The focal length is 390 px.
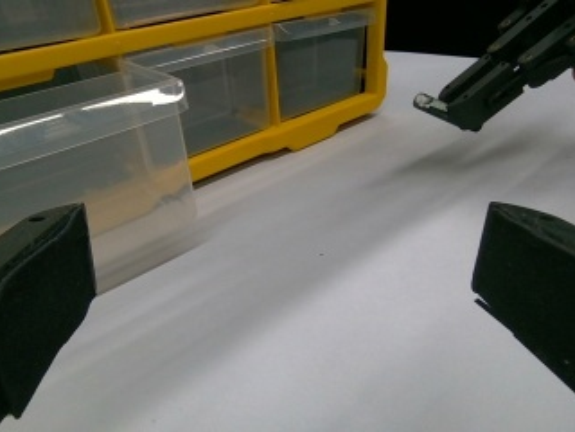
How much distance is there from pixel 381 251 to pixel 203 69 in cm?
17.8

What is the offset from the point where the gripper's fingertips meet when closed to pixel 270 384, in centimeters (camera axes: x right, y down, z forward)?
(-0.8, 6.2, 4.8)

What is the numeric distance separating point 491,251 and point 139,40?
235mm

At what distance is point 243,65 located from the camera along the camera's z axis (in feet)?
0.98

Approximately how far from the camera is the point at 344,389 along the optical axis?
15.9cm

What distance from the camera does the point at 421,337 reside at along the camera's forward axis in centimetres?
18.0

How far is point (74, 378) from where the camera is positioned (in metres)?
0.17

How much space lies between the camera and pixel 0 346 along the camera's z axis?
0.200ft

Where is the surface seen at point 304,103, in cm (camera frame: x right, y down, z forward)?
(1.5, -10.2, 35.7)

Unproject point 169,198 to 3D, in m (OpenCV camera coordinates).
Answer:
(-0.064, -0.009, 0.207)

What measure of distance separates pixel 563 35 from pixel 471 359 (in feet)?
0.62

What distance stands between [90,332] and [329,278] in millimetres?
126

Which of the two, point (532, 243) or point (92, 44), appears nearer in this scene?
point (532, 243)

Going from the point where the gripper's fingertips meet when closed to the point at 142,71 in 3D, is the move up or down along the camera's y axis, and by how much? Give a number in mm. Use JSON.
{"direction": "up", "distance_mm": 87}

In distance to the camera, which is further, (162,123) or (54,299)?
(162,123)

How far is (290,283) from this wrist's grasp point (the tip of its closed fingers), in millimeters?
103

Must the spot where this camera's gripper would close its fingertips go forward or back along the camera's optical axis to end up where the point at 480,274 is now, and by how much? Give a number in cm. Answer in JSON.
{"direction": "back", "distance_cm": 2.3}

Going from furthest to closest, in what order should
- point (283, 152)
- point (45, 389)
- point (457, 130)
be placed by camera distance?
point (457, 130) > point (283, 152) > point (45, 389)

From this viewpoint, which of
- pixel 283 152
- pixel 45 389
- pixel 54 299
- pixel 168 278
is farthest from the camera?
pixel 283 152

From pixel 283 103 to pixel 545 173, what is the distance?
208 mm

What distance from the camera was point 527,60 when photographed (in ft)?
0.78

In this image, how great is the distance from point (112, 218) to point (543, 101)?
1.469 ft

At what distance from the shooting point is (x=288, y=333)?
18.4 centimetres

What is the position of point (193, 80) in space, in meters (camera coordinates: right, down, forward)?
(-0.069, -0.098, 0.278)

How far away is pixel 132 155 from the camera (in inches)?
7.12

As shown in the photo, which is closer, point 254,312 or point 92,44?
point 254,312

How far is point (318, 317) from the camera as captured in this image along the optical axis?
191 millimetres
